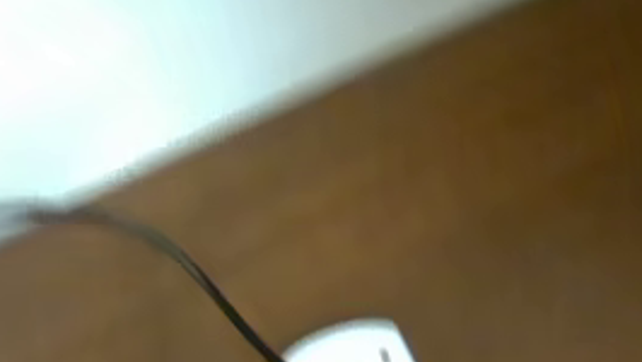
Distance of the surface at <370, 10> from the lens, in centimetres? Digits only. 55.9
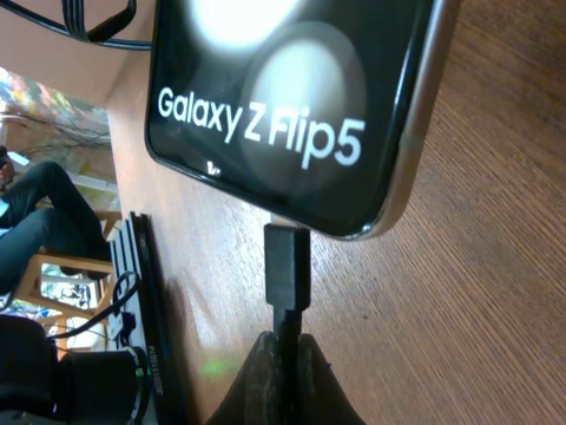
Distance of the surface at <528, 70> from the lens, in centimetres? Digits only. 17.9
